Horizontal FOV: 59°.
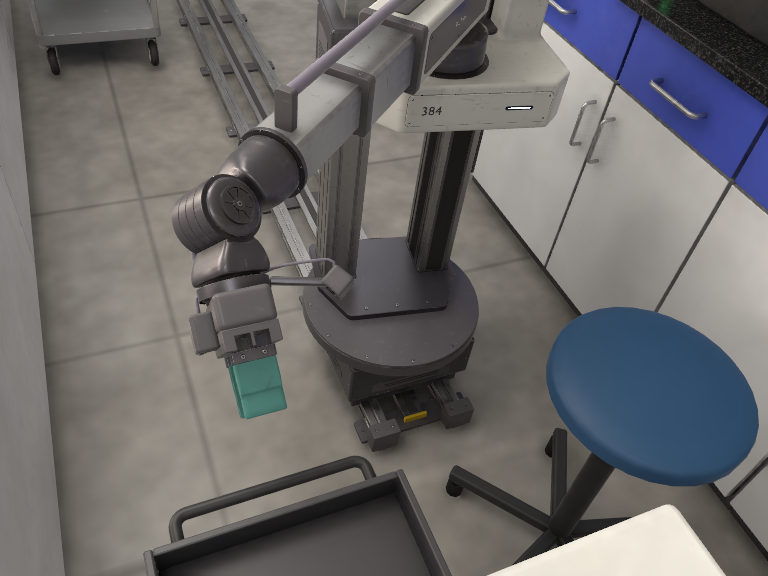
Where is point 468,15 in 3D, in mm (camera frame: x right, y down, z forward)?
(131, -421, 1055)

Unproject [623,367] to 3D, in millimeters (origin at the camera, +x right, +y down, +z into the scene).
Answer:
(383, 127, 1092)

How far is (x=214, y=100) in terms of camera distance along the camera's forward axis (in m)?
2.65

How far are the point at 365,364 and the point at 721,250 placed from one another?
790 millimetres

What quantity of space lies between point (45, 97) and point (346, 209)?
1.64 meters

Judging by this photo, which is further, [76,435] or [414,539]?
[76,435]

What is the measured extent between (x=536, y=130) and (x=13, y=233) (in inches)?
54.58

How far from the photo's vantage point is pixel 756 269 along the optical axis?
1341 mm

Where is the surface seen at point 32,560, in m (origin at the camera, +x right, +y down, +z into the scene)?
(-0.567, 0.440, 1.101)

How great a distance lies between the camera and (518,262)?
217.7cm

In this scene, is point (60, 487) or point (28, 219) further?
point (28, 219)

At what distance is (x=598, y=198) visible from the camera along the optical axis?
1735 mm

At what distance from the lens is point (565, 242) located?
1.90 meters

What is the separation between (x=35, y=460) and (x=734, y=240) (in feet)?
4.72

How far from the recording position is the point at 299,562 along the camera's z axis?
0.63 m

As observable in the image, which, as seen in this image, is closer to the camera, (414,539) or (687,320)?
(414,539)

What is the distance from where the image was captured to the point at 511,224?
2.27m

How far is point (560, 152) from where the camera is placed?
1840mm

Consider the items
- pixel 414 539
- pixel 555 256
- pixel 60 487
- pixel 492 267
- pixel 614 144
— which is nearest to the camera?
pixel 414 539

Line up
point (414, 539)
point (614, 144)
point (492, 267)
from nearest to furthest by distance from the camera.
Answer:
1. point (414, 539)
2. point (614, 144)
3. point (492, 267)

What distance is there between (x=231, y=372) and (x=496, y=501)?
101.6cm

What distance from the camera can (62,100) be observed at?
253.6cm

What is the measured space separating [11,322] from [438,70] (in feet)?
3.19
